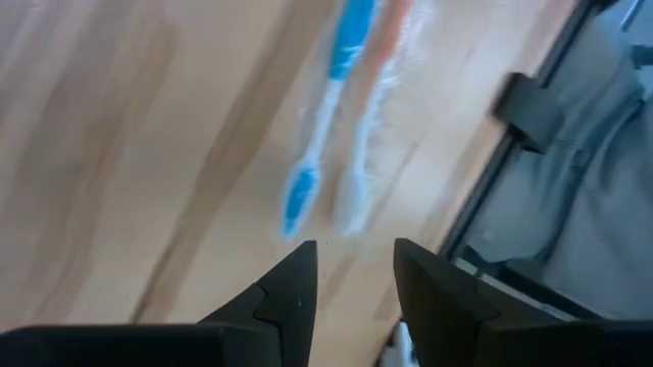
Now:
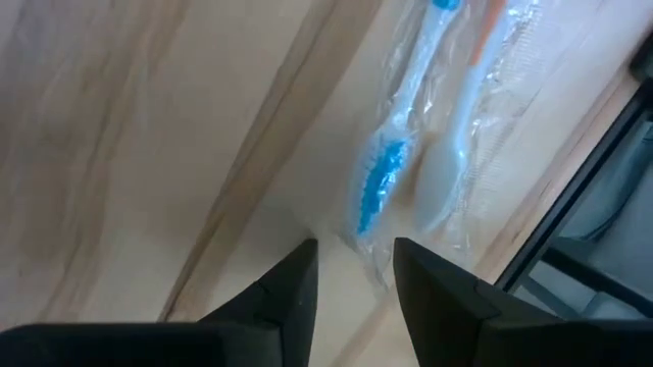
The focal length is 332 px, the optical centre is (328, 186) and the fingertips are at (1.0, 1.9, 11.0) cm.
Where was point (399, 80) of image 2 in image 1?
[310, 128]
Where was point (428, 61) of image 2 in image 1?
[328, 115]
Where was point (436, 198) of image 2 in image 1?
[348, 211]
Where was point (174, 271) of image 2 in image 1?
[148, 269]
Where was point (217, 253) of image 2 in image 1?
[184, 254]
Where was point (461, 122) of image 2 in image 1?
[359, 157]
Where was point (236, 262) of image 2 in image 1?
[200, 260]
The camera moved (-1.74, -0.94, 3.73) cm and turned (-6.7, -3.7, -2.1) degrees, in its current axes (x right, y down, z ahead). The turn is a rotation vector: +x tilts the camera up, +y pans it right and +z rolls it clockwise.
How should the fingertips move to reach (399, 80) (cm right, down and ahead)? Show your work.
Same point in image 1: (310, 128)
Lens distortion: small
With the camera's turn undone = (310, 128) rotated by (6.7, 3.7, 2.1) degrees = (334, 87)
Disparity in x = 334 - 399 = -65 px
Pixels from centre = 334 - 328 = 6 px
Depth = (focal length * move right - pixels from centre * move ahead) / disparity = (332 * (-1.74) - 6 * 3.73) / (-65) = (-577.68 - 22.38) / (-65) = -600.06 / (-65) = 9.2 cm
Right of the camera = (x - centre x) * depth / focal length = (399 - 328) * 9.2 / 332 = 2.0 cm
Down from the camera = (y - centre y) * depth / focal length = (80 - 186) * 9.2 / 332 = -2.9 cm
From the fingertips = (right, down, depth) - fingertips = (2.0, -2.9, 9.2) - (1.0, 1.9, 11.0) = (1.0, -4.8, -1.8) cm
Is that point where the fingertips would close? no
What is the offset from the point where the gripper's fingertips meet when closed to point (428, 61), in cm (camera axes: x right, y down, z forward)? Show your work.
Same point in image 1: (328, 115)
Lens distortion: small
With the camera's turn undone = (328, 115) rotated by (6.7, 3.7, 2.1) degrees = (353, 73)
Disparity in x = 353 - 428 = -75 px
Pixels from centre = 353 - 328 = 25 px
Depth = (focal length * move right - pixels from centre * move ahead) / disparity = (332 * (-1.74) - 25 * 3.73) / (-75) = (-577.68 - 93.25) / (-75) = -670.93 / (-75) = 8.9 cm
Right of the camera = (x - centre x) * depth / focal length = (428 - 328) * 8.9 / 332 = 2.7 cm
Down from the camera = (y - centre y) * depth / focal length = (61 - 186) * 8.9 / 332 = -3.4 cm
From the fingertips = (right, down, depth) - fingertips = (2.7, -3.4, 8.9) - (1.0, 1.9, 11.0) = (1.7, -5.3, -2.1) cm
Is that point where the fingertips would close? no
